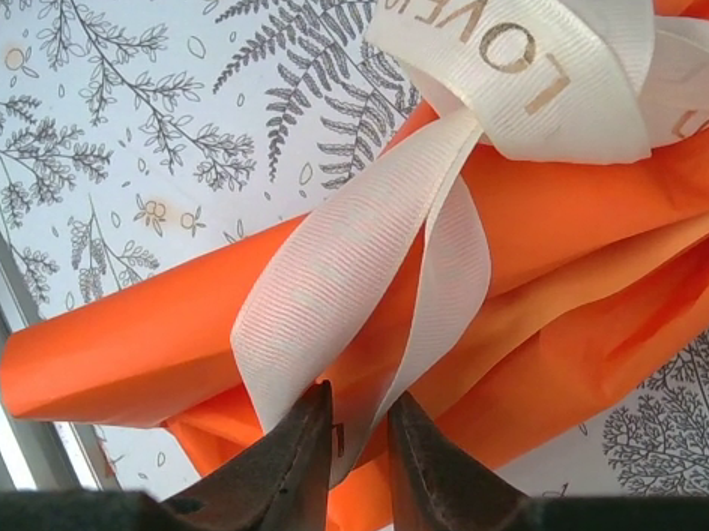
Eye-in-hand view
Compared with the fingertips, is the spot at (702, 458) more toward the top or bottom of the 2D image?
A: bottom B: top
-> A: bottom
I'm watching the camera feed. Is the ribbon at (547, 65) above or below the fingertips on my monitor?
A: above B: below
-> A: above
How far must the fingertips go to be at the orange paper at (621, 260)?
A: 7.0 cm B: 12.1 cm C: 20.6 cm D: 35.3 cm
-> A: 7.0 cm
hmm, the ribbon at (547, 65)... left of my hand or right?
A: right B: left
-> A: right
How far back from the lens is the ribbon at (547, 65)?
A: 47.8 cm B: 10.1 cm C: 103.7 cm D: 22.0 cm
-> B: 10.1 cm
